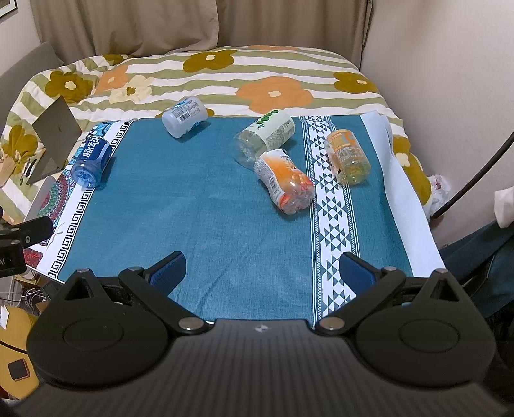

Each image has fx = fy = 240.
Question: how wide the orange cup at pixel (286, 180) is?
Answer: Somewhere near 53 mm.

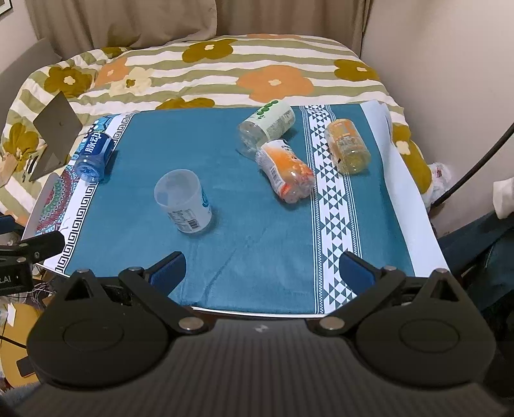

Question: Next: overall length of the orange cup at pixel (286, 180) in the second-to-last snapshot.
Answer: It measures roughly 99 mm.

